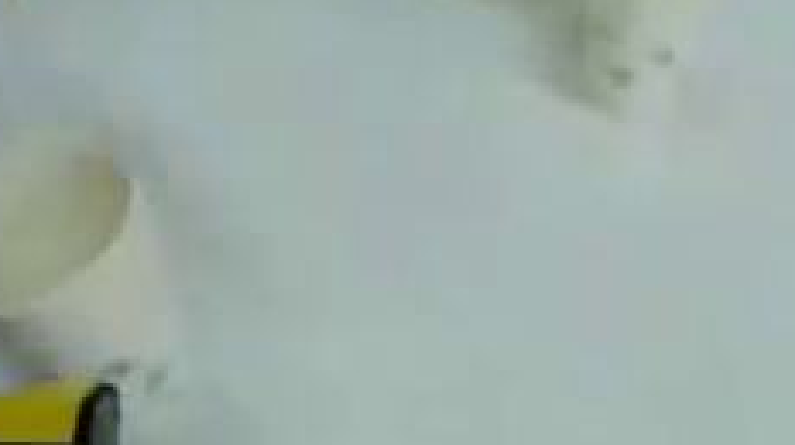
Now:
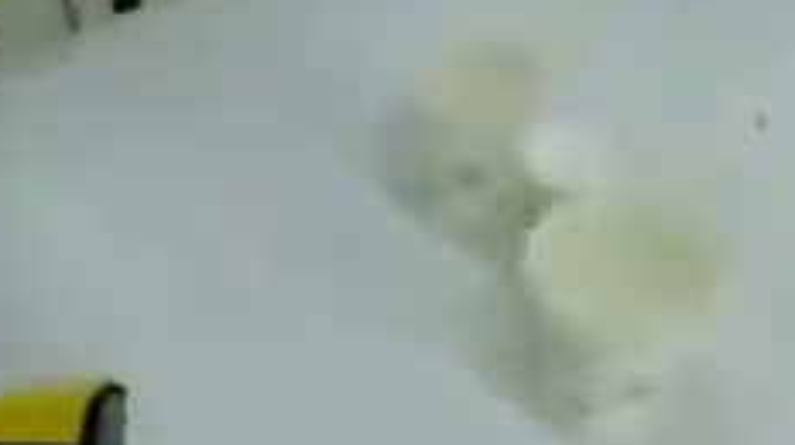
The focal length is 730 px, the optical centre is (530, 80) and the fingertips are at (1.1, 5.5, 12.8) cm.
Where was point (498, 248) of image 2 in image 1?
[529, 0]
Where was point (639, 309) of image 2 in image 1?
out of view
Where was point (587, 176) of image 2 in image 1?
out of view
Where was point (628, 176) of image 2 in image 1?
out of view
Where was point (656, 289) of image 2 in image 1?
out of view
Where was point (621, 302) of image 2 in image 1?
out of view
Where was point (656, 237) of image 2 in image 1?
out of view
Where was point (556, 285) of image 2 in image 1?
out of view
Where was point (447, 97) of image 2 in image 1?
out of view
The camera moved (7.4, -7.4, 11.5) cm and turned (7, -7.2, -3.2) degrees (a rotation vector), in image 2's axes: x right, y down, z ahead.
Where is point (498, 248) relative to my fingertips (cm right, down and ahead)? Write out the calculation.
Same point in image 1: (529, 0)
Lens distortion: small
With the camera's turn undone = (529, 0) rotated by (-7, 7.2, 3.2) degrees = (623, 92)
Parallax in y = 92 - 248 = -156 px
Pixels from centre = 92 - 80 = 12 px
Depth = (focal length × move down - pixels from centre × move ahead) / parallax = (730 × (-7.4) - 12 × 11.5) / (-156) = (-5402 - 138) / (-156) = -5540 / (-156) = 35.5 cm
Right of the camera ≈ -1.6 cm
Down from the camera ≈ 8.4 cm
From the fingertips = (right, down, depth) - fingertips = (-1.6, 8.4, 35.5) - (1.1, 5.5, 12.8) = (-2.7, 2.9, 22.7) cm
Is that point where the fingertips would close? no
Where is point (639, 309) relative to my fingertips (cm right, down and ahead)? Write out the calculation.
Same point in image 1: out of view, so can't triangulate
Depth ≈ 23.2 cm
Right of the camera ≈ 3.6 cm
Down from the camera ≈ 7.6 cm
From the fingertips = (right, down, depth) - fingertips = (3.6, 7.6, 23.2) - (1.1, 5.5, 12.8) = (2.5, 2.1, 10.4) cm
Is that point where the fingertips would close? no
